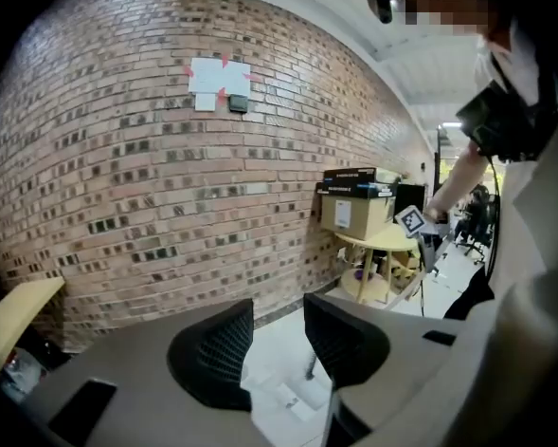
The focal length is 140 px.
(1) Depth to point x=362, y=255, please. (Unit: mm) Roughly is fine. Leave out the unit.
Solution: 1492
(2) how far point x=362, y=255 from point x=401, y=149
(Unit: mm) Roughly is fine. Leave out the unit.
Solution: 1729
(3) Could you check which is nearer to the camera, point x=296, y=334 or point x=209, y=216?
Solution: point x=209, y=216
(4) For this image, determine the depth of point x=293, y=303. (Unit: mm) Roughly is fine. Leave out the unit.
Solution: 1049
(5) point x=401, y=149 or point x=152, y=166 nearer to camera
Solution: point x=152, y=166
